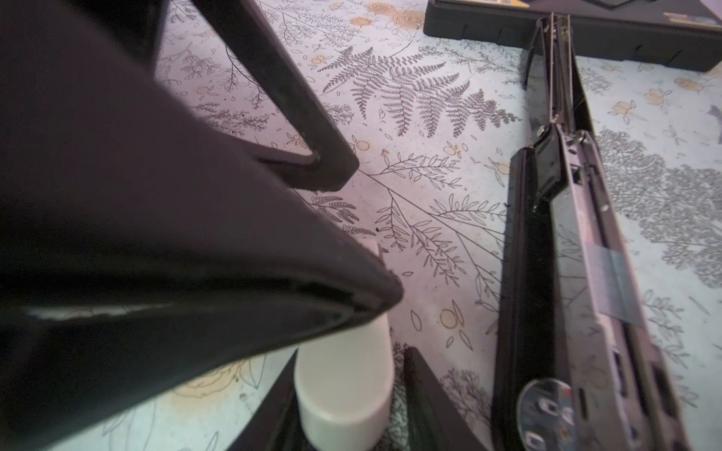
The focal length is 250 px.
Horizontal centring requires the black stapler at (x=562, y=218) to move toward the left.
The direction the grey strip at (x=613, y=285) must move sideways to be horizontally centred in the image is left.
